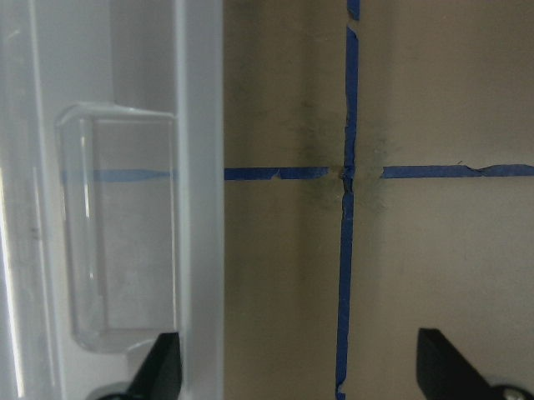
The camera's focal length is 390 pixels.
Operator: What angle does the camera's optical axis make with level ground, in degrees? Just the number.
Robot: 79
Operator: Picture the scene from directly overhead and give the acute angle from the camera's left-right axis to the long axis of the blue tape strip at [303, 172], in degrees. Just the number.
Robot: 1
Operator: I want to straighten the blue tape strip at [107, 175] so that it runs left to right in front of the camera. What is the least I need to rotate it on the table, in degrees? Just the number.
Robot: 0
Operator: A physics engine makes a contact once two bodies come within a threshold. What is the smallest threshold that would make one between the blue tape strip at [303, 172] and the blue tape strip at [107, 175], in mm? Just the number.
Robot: 44
